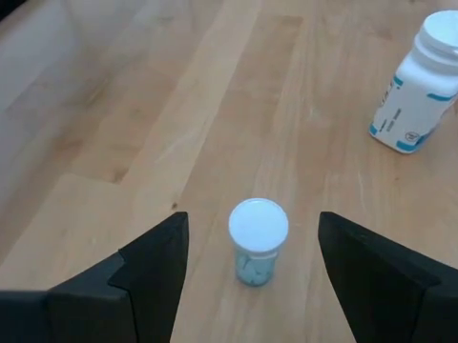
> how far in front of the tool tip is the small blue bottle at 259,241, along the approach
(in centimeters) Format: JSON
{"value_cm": 1.8}
